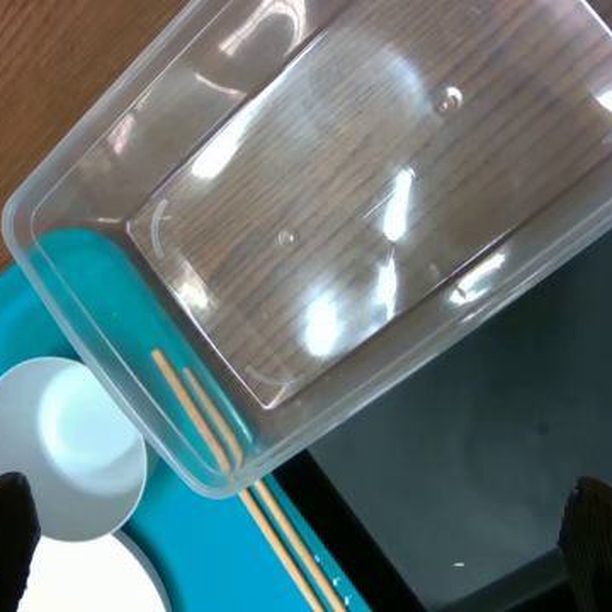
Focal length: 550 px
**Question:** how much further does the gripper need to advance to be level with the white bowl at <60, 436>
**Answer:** 23.4 centimeters

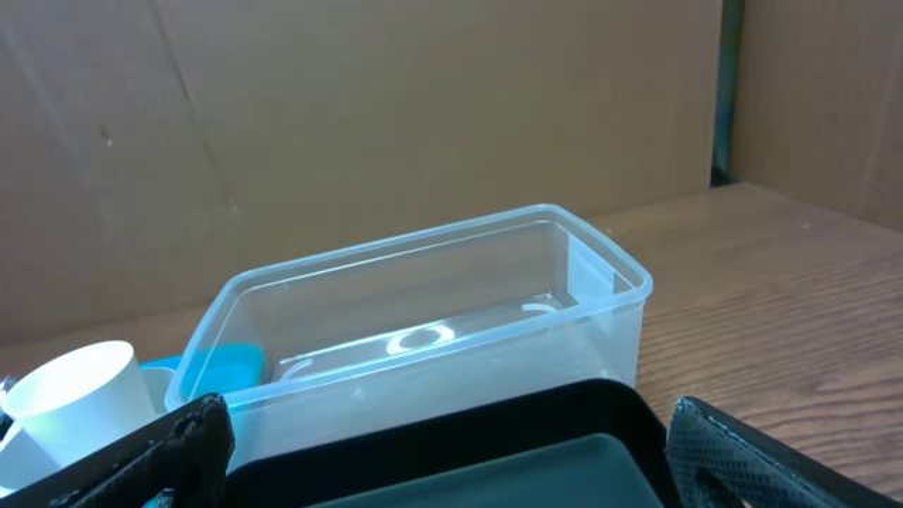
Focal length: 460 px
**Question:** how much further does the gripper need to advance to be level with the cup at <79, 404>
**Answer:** 15.1 centimeters

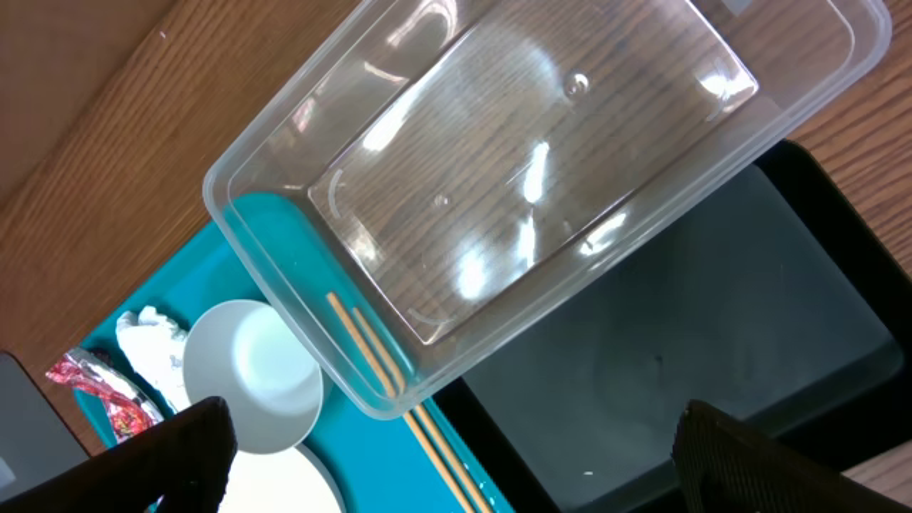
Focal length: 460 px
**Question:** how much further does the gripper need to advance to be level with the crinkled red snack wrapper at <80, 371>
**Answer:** 24.2 centimeters

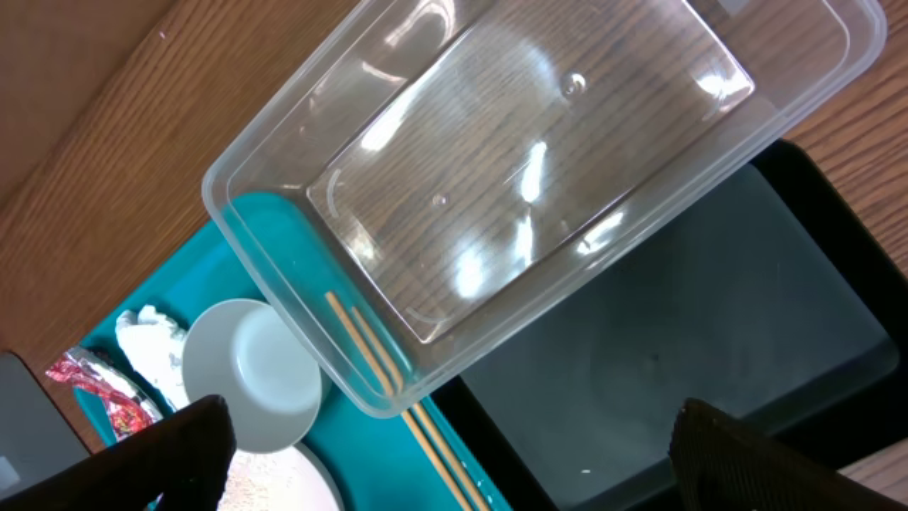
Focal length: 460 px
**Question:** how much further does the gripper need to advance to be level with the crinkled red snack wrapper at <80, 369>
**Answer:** 24.2 centimeters

